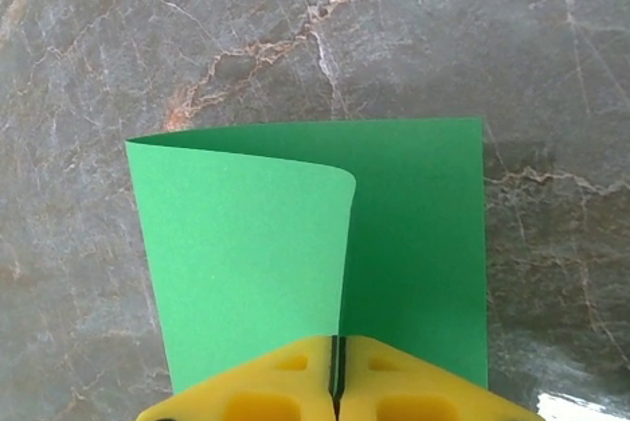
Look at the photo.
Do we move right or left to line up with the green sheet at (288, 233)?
From what I can see, left.
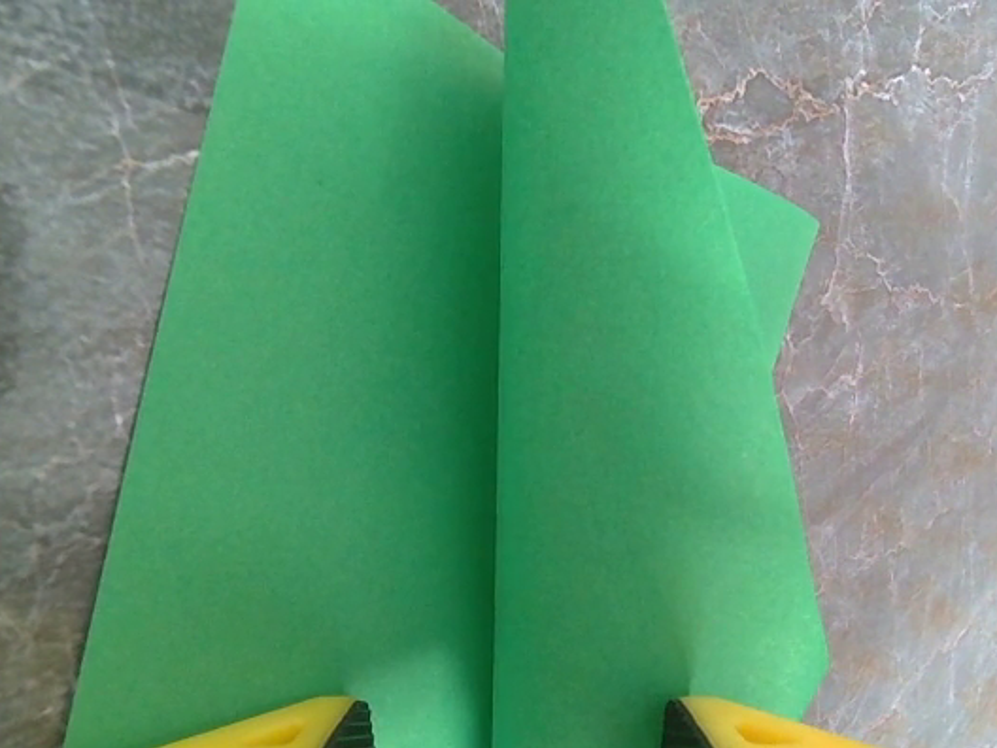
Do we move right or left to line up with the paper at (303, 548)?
From what I can see, left.
